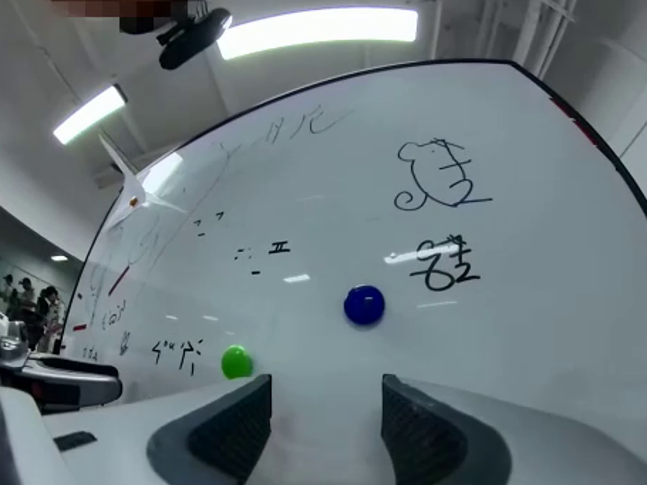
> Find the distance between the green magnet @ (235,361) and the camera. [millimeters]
163 mm
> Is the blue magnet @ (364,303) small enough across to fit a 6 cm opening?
yes
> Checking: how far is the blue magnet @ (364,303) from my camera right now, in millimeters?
152 mm
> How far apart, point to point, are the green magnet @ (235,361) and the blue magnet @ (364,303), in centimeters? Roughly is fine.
12 cm
